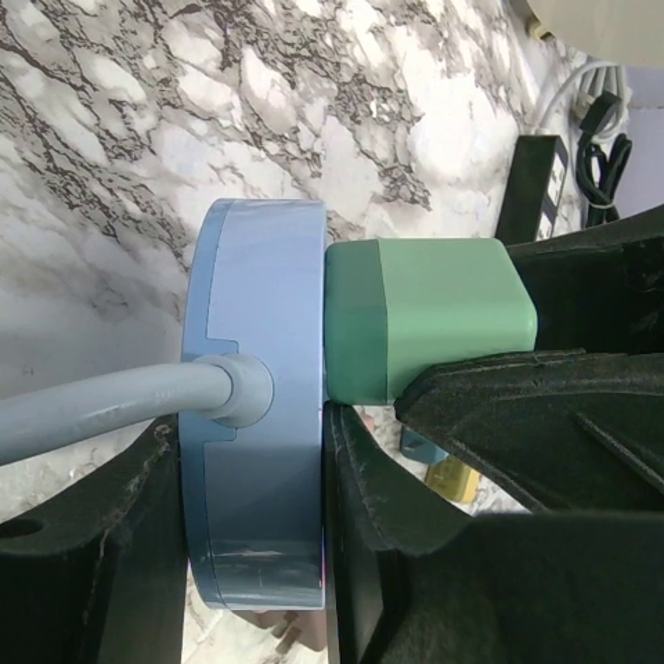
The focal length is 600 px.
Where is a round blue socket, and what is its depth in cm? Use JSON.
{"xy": [251, 466], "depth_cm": 11.5}
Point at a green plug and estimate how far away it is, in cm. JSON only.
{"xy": [426, 300], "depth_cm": 12.9}
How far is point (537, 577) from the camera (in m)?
0.03
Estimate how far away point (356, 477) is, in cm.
9.5
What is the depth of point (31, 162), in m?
0.17
